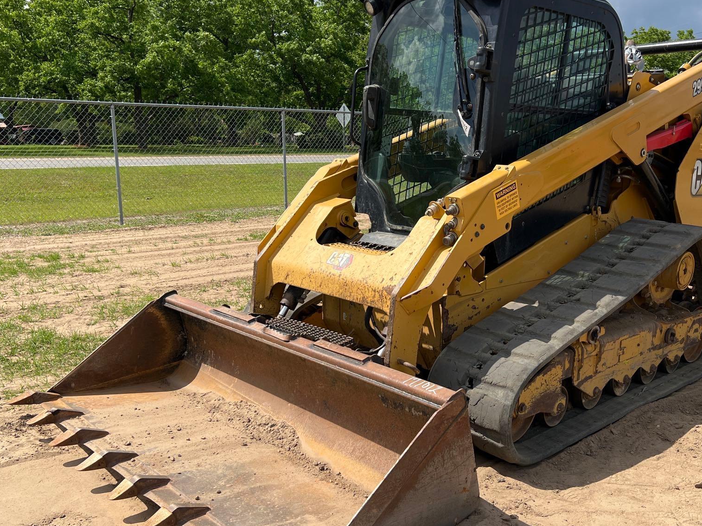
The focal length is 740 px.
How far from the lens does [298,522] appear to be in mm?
3196

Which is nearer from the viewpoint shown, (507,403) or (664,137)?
(507,403)

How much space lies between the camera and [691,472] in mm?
3936

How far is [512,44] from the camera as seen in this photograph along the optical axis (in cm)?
429

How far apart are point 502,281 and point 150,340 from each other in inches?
90.6

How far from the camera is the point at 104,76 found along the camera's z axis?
31.4m

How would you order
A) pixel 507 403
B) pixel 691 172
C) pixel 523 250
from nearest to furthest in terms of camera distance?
pixel 507 403 < pixel 523 250 < pixel 691 172

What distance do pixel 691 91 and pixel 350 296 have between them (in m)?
3.13

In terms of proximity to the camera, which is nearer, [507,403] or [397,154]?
[507,403]

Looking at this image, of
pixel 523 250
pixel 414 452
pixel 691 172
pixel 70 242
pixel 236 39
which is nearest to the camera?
pixel 414 452

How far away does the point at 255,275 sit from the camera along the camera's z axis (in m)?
5.01

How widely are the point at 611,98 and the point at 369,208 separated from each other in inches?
72.3

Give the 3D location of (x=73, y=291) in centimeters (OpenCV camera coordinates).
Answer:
(-281, 29, 770)

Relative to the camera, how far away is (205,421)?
14.0ft

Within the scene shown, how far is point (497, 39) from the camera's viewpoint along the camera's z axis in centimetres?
421

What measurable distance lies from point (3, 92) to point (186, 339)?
98.1ft

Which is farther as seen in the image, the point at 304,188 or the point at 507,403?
the point at 304,188

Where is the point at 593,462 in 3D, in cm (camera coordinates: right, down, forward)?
(135, 111, 406)

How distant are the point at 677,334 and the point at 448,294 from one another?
2.08 metres

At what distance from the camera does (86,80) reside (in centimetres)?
3149

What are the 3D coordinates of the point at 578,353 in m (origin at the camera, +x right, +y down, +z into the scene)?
(1.32, 0.52, 4.22)

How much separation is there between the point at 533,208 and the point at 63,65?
30993mm

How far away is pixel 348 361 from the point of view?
12.0 ft
